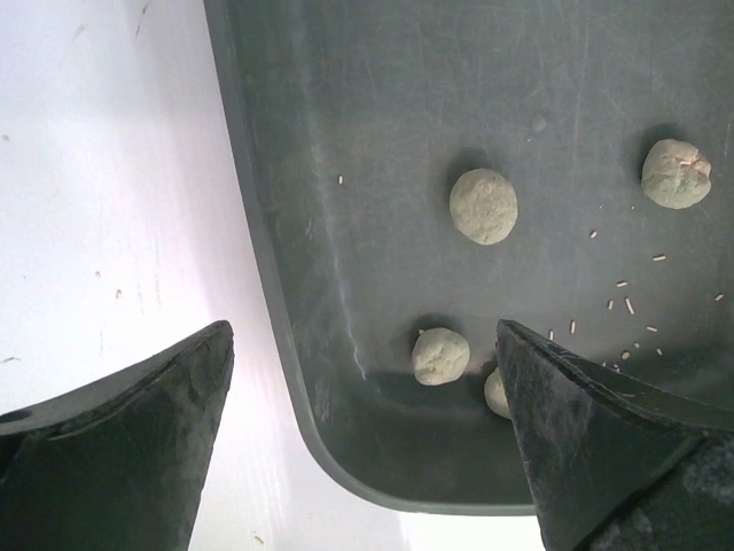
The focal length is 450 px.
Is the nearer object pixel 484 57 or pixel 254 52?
pixel 254 52

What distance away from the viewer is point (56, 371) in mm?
272

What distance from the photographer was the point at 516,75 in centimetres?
20.7

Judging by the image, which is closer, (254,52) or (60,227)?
(254,52)

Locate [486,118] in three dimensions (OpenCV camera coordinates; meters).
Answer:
(0.056, -0.076, 0.214)

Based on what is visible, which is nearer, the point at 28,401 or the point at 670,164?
the point at 670,164

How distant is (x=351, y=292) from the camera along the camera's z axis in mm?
245

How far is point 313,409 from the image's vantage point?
203 millimetres

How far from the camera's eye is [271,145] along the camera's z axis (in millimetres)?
183

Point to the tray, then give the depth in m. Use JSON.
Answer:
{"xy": [459, 80], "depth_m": 0.209}

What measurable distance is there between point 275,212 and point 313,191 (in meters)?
0.045

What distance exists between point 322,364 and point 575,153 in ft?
0.530

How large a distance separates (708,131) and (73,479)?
0.272 metres

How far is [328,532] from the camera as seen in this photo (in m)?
0.302

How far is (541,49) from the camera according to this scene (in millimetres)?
203

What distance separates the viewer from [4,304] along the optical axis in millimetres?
260

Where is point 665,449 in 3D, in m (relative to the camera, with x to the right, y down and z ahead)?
(0.043, 0.025, 0.064)

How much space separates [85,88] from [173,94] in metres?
0.045
